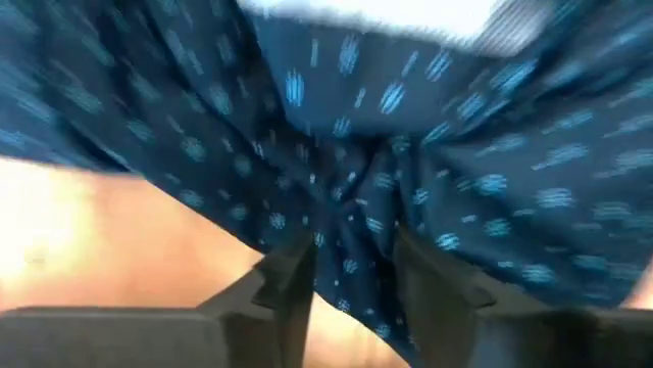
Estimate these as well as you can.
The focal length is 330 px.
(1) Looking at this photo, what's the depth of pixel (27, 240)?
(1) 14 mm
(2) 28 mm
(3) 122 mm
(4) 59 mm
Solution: 3
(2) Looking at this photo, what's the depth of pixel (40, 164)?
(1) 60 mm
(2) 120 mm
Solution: 2
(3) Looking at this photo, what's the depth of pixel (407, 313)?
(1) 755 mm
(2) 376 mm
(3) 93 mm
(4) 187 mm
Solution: 3
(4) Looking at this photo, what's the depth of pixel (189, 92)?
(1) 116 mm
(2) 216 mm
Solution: 1
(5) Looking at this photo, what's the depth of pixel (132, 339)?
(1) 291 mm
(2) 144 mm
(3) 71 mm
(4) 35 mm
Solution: 4
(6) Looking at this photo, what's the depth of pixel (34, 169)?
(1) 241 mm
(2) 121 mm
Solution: 2
